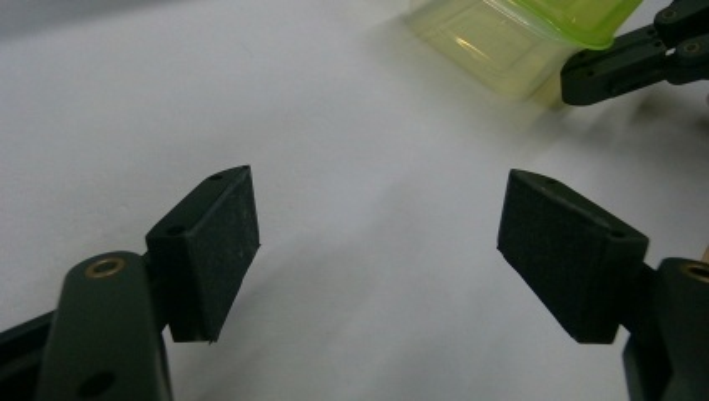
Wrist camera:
Find the distance between the point at 450,127 and the camera. In centimetres, please.
18.2

How far does the camera sit from the point at 280,194 (centimetres)?
14.0

Find the depth of the point at 340,117. In centimetres, please.
16.8

At what distance from the camera does the point at 236,346 appear (centimetres)?
11.0

Give the depth of the point at 469,122 relative to the camera. In centimetres, please.
18.7

Is the point at 355,151 in excess of 38 centimeters from the lens?
no

Tell me the distance from the camera to the point at 54,30. In centimetres, please.
15.6

The point at 469,122 from the point at 340,117, distance (centimetres)?
6.8

